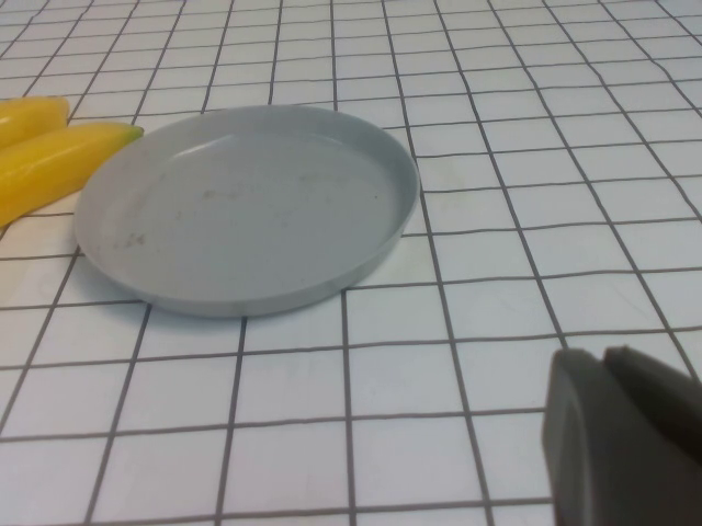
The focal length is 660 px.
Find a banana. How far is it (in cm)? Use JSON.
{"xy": [66, 161], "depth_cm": 39.3}
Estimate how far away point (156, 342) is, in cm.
31.4
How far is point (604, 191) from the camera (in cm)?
38.7
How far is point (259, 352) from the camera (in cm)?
30.5
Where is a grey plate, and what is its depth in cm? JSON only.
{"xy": [247, 203], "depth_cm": 39.5}
